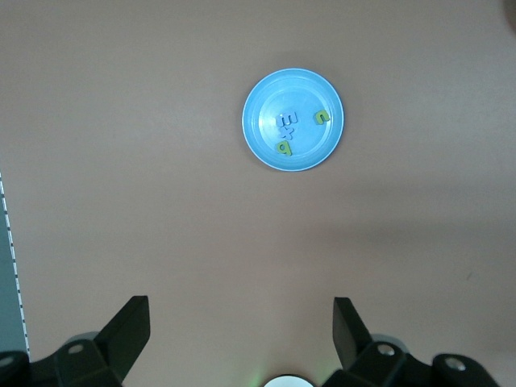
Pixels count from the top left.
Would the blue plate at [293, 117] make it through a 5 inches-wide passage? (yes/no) no
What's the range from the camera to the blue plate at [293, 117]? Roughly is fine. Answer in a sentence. The z-distance from the camera to the blue plate at [293, 117] is 25 inches.
